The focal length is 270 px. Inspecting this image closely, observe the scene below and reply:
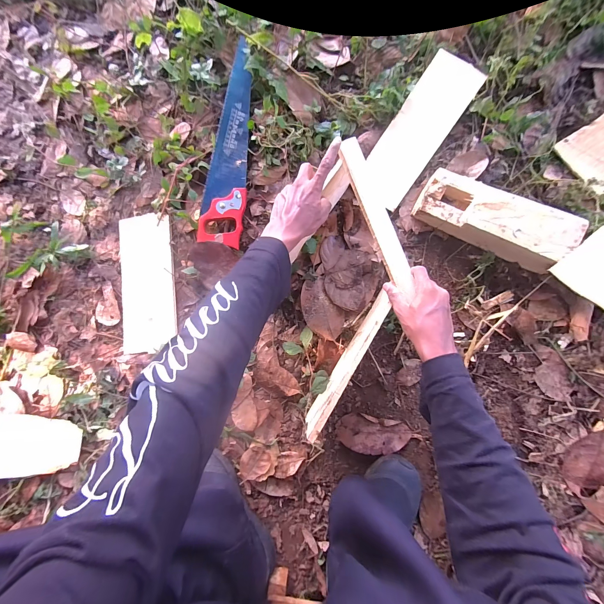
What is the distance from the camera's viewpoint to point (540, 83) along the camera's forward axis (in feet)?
1.650

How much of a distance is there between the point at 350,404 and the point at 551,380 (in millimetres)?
372

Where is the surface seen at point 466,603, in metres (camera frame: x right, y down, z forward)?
(0.103, 0.189, 0.169)

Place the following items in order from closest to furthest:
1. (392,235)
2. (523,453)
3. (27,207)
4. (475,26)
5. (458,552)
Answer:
(458,552) < (392,235) < (523,453) < (475,26) < (27,207)

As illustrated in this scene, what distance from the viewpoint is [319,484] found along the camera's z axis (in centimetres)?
54.3

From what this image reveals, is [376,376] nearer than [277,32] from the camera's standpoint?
Yes

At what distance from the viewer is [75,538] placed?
158mm

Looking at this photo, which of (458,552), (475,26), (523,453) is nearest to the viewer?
(458,552)

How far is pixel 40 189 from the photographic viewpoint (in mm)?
682

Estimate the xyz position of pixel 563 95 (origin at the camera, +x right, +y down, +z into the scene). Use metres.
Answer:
(0.512, -0.404, 0.527)

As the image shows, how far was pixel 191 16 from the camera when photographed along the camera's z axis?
535 mm

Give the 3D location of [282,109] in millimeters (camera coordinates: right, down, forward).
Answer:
(-43, -418, 586)

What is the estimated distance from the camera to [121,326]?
0.612m

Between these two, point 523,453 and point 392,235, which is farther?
point 523,453

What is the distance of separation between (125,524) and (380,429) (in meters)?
0.466

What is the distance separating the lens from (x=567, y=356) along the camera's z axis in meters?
0.498

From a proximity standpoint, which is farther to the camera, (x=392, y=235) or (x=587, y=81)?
(x=587, y=81)

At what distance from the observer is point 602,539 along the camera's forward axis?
459 millimetres

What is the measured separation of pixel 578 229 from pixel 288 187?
1.616 ft

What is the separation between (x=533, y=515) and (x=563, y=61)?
0.775 meters

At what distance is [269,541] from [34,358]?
0.623 metres

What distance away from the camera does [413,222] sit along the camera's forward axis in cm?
54.4

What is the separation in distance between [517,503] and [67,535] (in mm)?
381
